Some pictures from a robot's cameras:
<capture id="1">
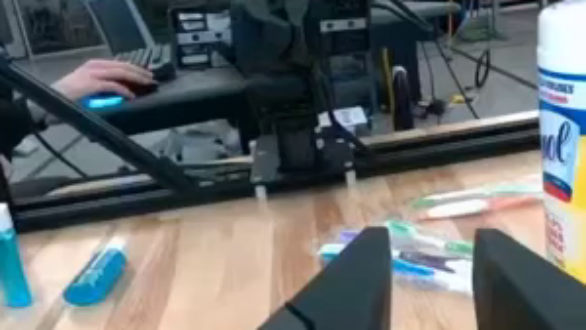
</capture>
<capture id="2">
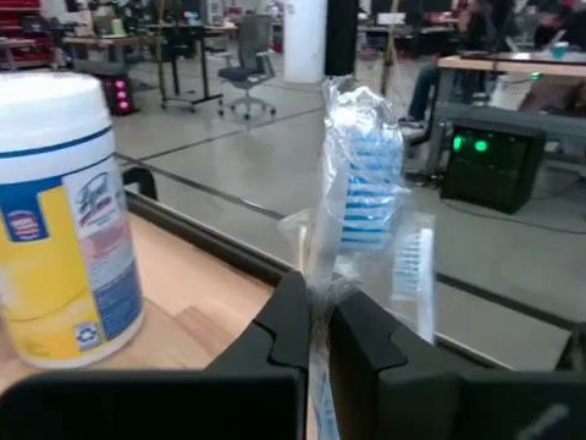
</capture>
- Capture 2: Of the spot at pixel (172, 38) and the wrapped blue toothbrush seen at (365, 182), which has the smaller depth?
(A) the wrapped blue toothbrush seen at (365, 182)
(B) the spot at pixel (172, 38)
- A
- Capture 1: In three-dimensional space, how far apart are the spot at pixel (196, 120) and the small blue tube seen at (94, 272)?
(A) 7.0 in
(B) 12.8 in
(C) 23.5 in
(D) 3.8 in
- C
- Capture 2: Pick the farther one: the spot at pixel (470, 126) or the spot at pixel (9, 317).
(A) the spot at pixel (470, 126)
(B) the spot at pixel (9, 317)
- A
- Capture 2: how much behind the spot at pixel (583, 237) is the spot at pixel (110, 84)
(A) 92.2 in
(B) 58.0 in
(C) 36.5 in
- A
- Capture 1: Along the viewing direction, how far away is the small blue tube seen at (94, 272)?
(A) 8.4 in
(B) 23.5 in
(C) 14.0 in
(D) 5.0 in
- B
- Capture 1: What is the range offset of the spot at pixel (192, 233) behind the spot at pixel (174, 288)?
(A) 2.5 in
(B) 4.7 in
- B
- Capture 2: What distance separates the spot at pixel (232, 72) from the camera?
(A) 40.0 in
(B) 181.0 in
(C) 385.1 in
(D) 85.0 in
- B
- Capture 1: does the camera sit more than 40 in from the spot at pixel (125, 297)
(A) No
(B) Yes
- A
